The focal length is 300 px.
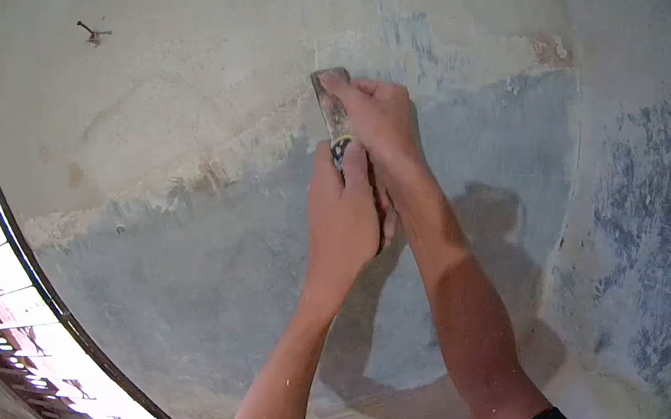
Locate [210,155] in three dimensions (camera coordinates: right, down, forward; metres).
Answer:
(-0.138, -0.062, 0.305)

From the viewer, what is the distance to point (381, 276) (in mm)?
434

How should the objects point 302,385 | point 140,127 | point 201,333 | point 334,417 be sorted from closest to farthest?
point 302,385, point 140,127, point 201,333, point 334,417

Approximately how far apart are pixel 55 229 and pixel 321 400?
2.056ft

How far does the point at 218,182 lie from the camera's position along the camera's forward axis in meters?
0.32

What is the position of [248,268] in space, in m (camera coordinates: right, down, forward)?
(-0.116, 0.079, 0.383)

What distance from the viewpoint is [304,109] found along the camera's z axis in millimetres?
309

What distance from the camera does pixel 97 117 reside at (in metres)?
0.25

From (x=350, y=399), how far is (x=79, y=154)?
708 mm

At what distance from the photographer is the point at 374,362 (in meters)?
0.54

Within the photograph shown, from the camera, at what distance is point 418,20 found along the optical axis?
288 millimetres

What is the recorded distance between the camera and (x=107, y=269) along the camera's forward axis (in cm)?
33.0

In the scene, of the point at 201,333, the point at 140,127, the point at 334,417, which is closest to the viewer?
the point at 140,127

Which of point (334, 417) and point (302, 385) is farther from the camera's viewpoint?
point (334, 417)

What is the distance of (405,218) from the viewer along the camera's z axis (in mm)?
275

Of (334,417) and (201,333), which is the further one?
(334,417)

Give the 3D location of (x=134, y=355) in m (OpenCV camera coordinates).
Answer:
(-0.368, 0.274, 0.409)

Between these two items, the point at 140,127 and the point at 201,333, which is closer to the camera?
the point at 140,127

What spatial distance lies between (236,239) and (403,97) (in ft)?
0.85

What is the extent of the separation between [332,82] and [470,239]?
343 millimetres

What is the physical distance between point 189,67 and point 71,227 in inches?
10.94

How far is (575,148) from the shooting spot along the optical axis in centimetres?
42.5

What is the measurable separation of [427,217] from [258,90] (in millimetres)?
213
